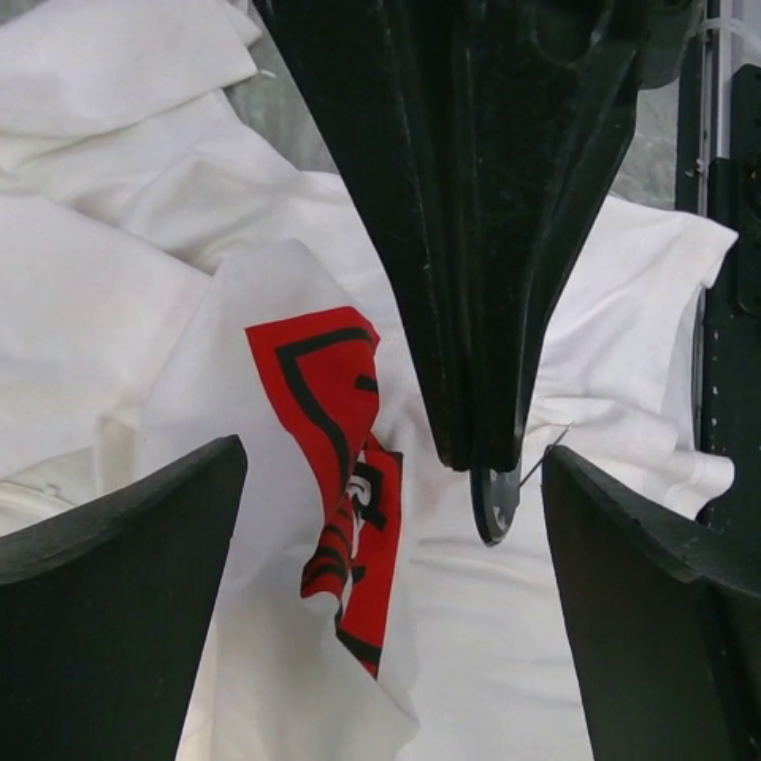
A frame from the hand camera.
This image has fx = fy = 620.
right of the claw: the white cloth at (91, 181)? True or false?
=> False
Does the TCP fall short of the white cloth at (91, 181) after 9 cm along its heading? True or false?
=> True
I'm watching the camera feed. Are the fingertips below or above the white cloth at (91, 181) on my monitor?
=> Below
